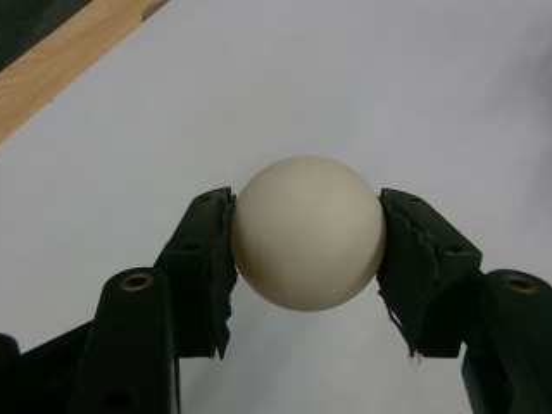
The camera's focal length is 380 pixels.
depth of point (x=112, y=118) 30.0 cm
depth of point (x=492, y=92) 29.8 cm
depth of point (x=42, y=102) 34.1 cm
